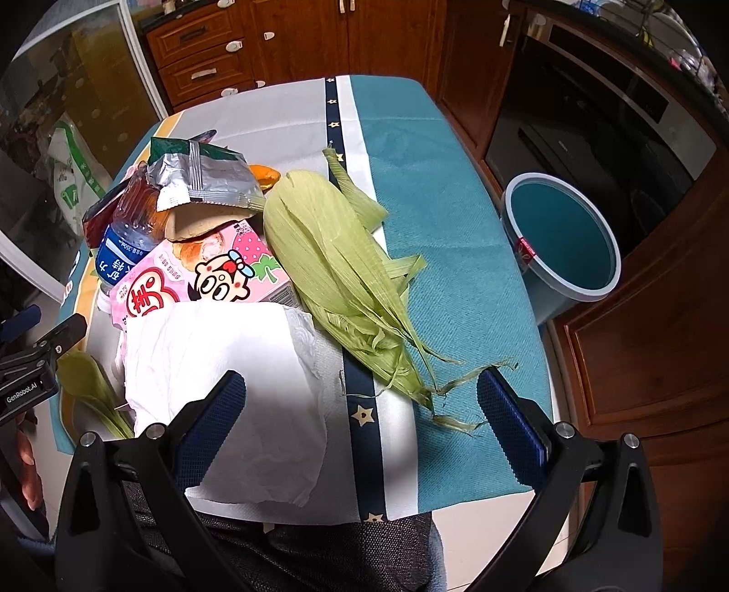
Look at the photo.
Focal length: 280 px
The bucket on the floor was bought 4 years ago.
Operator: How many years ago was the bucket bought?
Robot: 4 years ago
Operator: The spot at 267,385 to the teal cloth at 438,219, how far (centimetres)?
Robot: 21
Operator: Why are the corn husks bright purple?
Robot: They aren't purple; they're green.
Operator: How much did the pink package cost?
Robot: I can't tell its price from the photo.
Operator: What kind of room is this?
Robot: It looks like a kitchen with wooden cabinets.
